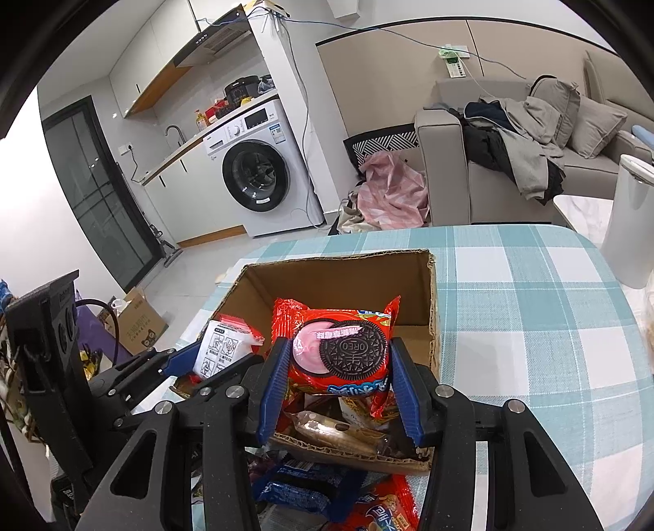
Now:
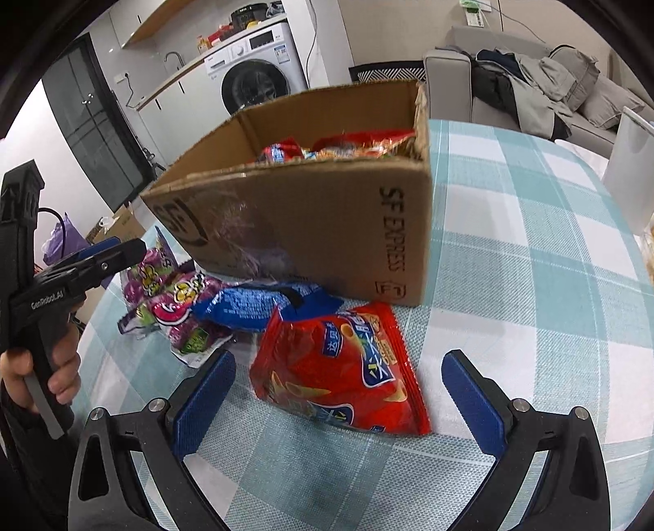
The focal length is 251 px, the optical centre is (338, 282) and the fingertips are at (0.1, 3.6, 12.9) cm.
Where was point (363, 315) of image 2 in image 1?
[383, 503]
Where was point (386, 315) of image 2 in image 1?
[401, 487]
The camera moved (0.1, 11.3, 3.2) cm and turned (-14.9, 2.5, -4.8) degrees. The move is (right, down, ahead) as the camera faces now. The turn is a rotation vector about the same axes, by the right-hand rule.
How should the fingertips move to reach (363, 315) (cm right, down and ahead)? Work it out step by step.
In image 1: (383, 503)
Lens distortion: too large to triangulate
Depth ≈ 14.7 cm
Right of the camera = (x - centre x) × depth / focal length = (363 - 338) × 14.7 / 251 = 1.5 cm
Down from the camera = (y - centre y) × depth / focal length = (315 - 282) × 14.7 / 251 = 1.9 cm
Offset = (right, down, depth) - fingertips = (1.5, 1.9, 14.7) - (0.1, 3.6, 12.9) = (1.4, -1.7, 1.8) cm
Between the fingers? no
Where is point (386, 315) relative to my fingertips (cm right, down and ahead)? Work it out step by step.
In image 1: (401, 487)
Lens distortion: too large to triangulate
Depth ≈ 17.3 cm
Right of the camera = (x - centre x) × depth / focal length = (386 - 338) × 17.3 / 251 = 3.3 cm
Down from the camera = (y - centre y) × depth / focal length = (315 - 282) × 17.3 / 251 = 2.3 cm
Offset = (right, down, depth) - fingertips = (3.3, 2.3, 17.3) - (0.1, 3.6, 12.9) = (3.2, -1.3, 4.4) cm
Between the fingers? no
